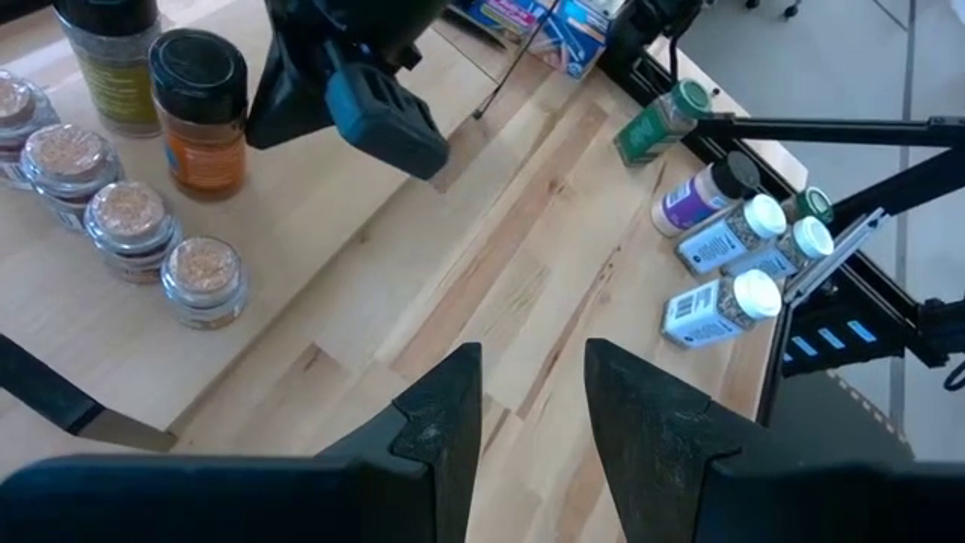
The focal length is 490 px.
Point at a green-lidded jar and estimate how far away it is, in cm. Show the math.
Location: (668, 118)
Endpoints: (648, 105), (677, 140)
Span in the image = sqrt((677 - 648)^2 + (140 - 105)^2) = 45 px
Physical span: about 5.0 cm
Depth = focal length * physical span / span in the image = 490 * 5.0 / 45 = 54.4 cm
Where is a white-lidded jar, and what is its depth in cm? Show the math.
Location: (718, 309)
Endpoints: (663, 329), (778, 290)
Span in the image = sqrt((778 - 663)^2 + (329 - 290)^2) = 121 px
Physical span: about 11.2 cm
Depth = focal length * physical span / span in the image = 490 * 11.2 / 121 = 45.4 cm
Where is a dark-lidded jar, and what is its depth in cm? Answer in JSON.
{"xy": [199, 68], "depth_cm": 23.4}
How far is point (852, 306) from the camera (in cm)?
71.4
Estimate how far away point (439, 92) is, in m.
0.44
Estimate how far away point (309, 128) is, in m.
0.27
